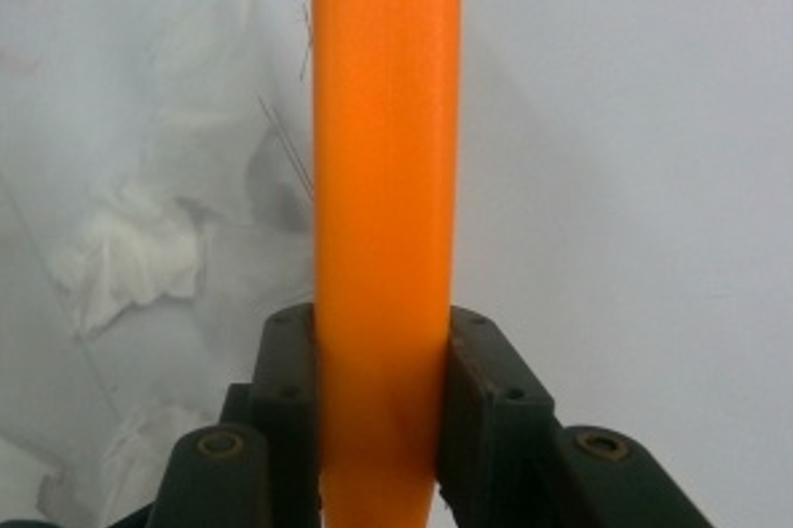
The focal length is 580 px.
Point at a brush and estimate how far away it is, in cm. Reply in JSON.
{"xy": [387, 202], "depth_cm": 8.6}
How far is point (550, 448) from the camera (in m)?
0.07
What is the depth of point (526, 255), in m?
0.20
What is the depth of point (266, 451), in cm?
7.1
